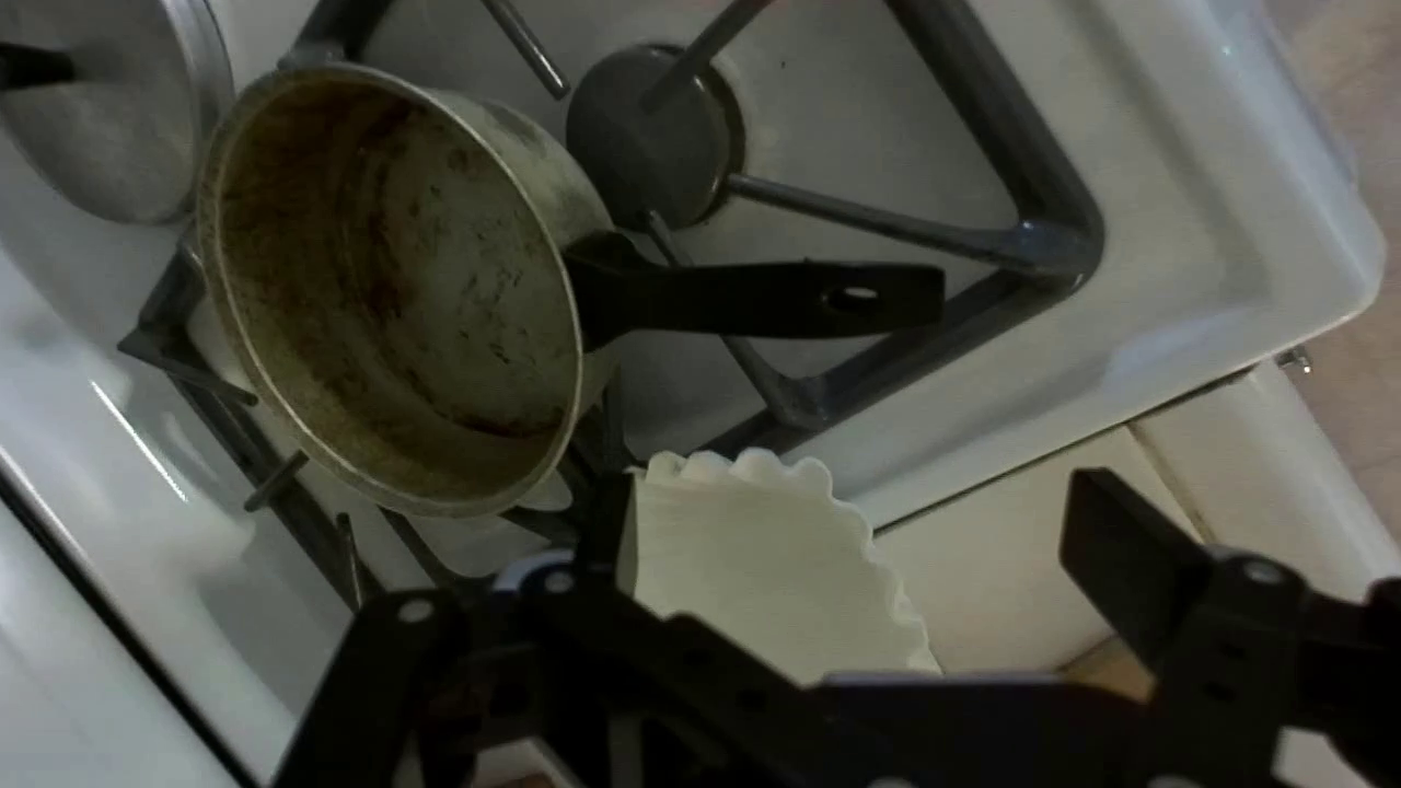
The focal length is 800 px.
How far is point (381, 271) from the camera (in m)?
0.348
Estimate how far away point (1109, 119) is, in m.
0.235
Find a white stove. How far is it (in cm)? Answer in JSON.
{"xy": [1242, 239], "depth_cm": 22.9}
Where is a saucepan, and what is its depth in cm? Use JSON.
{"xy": [430, 280], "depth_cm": 33.7}
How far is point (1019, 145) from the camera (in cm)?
24.6
